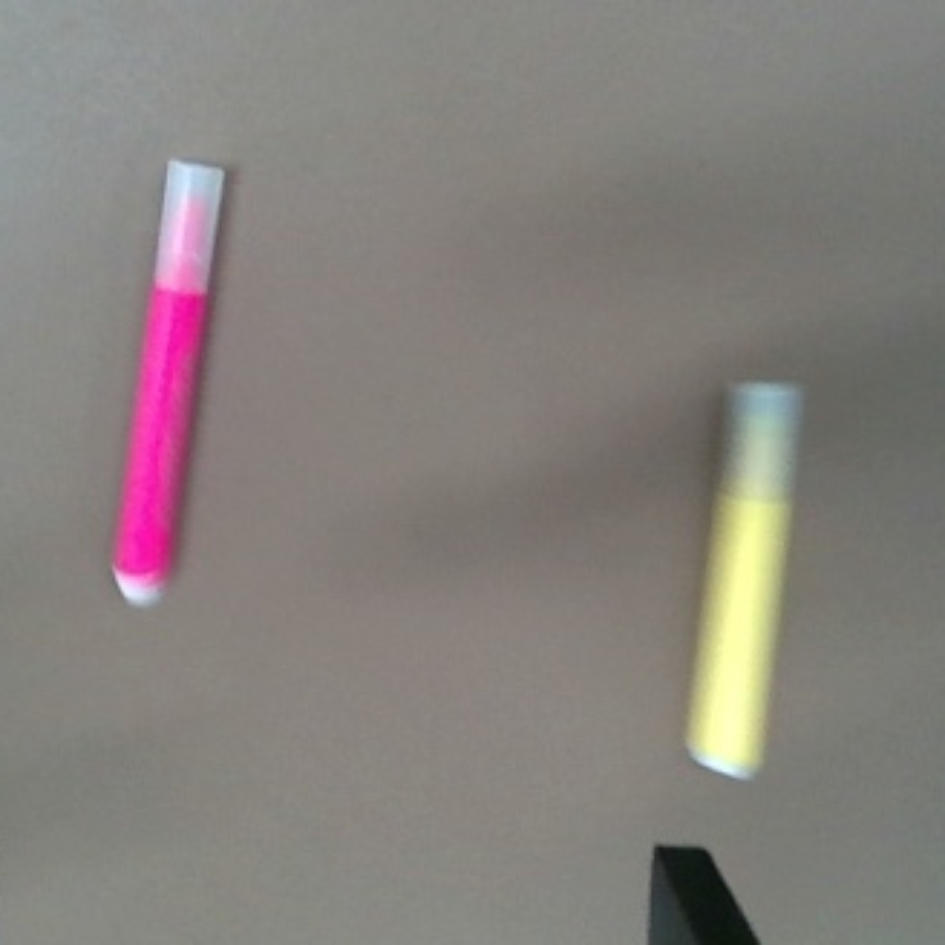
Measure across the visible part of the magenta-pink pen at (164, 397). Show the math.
Physical span ~ 13.8 cm
Endpoints: (136, 603), (197, 164)
Span in the image = sqrt((197 - 136)**2 + (603 - 164)**2) = 443 px
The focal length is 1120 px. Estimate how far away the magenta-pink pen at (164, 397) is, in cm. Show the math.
Depth = focal length * physical span / span in the image = 1120 * 13.8 / 443 = 34.9 cm
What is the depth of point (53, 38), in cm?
30.6
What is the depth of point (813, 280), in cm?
33.3
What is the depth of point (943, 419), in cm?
34.7
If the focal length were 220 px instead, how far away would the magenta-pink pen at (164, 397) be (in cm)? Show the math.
Depth = focal length * physical span / span in the image = 220 * 13.8 / 443 = 6.9 cm
